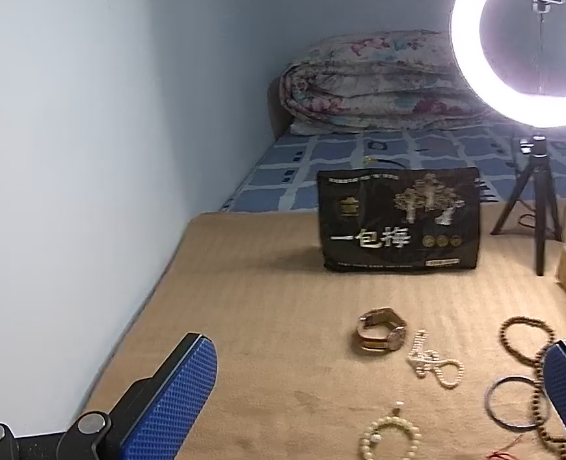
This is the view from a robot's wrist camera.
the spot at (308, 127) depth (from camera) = 51.7in
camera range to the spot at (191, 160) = 31.1in
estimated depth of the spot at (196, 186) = 32.2in
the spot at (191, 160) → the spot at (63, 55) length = 15.5in
